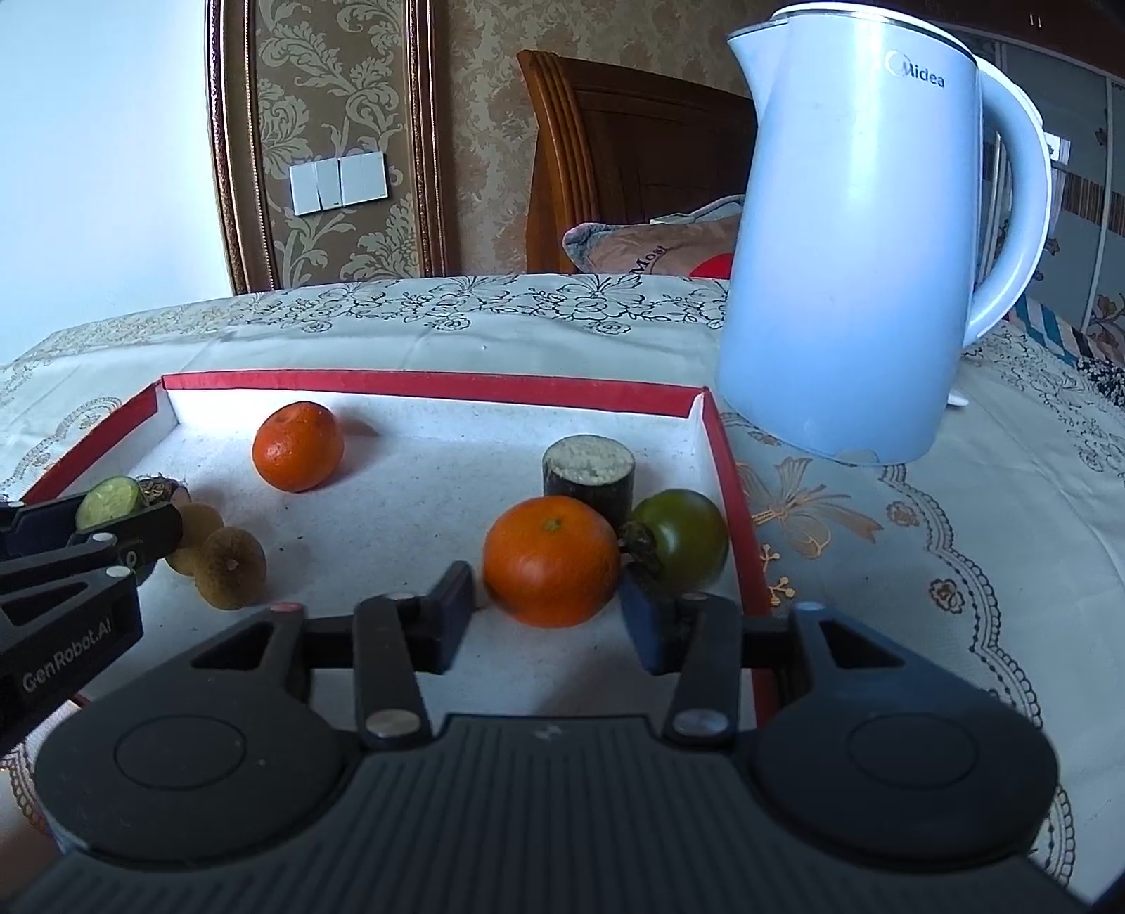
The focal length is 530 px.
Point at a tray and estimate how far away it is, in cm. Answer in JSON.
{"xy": [443, 452], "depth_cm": 24.5}
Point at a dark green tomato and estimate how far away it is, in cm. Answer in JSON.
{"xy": [677, 538], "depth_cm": 16.0}
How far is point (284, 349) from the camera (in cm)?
37.1
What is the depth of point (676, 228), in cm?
104.1
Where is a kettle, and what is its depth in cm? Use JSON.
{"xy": [853, 303], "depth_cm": 21.4}
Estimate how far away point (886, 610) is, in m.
0.16
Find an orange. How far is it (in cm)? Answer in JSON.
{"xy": [299, 446], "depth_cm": 21.1}
